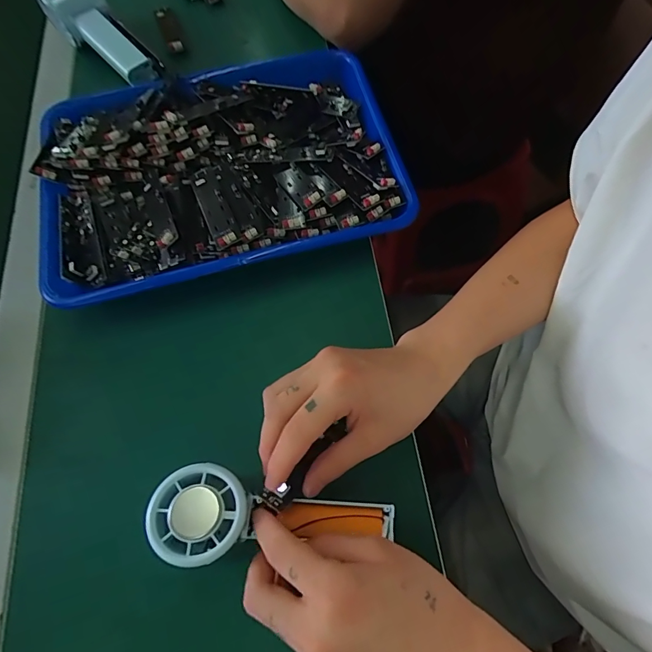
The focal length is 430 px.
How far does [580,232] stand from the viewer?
0.309 meters

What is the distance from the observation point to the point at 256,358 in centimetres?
43.2

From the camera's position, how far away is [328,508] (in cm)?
28.4

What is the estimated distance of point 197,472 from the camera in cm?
27.9

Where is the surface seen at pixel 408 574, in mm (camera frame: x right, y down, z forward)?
(48, 141, 236)

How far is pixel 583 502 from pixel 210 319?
34.1 centimetres

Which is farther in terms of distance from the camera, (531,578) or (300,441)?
(531,578)

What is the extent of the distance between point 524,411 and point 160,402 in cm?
35.4

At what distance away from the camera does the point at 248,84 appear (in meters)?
0.468

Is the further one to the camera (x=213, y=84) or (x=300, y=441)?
(x=213, y=84)

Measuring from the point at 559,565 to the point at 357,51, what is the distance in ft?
1.914

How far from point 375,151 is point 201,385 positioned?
281mm

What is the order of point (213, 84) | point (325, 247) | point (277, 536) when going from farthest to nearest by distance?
point (213, 84)
point (325, 247)
point (277, 536)

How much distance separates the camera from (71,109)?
46.9 cm

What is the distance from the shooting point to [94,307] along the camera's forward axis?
38.0 cm

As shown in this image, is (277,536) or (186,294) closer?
(277,536)

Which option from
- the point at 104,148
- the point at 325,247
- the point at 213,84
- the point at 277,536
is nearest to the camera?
the point at 277,536

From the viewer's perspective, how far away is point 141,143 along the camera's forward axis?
42.5cm

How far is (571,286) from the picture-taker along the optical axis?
0.336 meters

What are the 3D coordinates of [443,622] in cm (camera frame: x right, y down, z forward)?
(6.5, 16.2, 22.5)

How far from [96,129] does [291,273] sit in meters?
0.261

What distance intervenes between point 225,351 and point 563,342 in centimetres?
31.1

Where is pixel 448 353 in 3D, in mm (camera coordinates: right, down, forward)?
(94, 21, 317)
